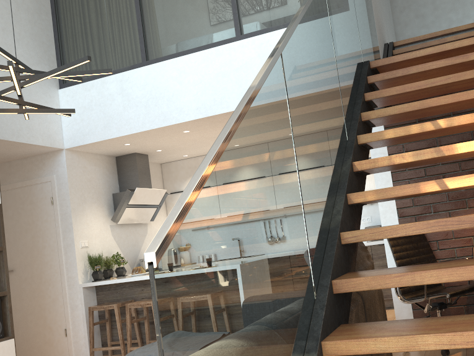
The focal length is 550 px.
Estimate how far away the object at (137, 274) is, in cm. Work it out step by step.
Edge pixels: (127, 275), (148, 273)
Real span ≈ 25.0 cm
Span in the image = √((148 - 127)² + (275 - 273)²) = 21 px
Distance = focal length · real span / span in the image = 550 · 25.0 / 21 = 654.8 cm
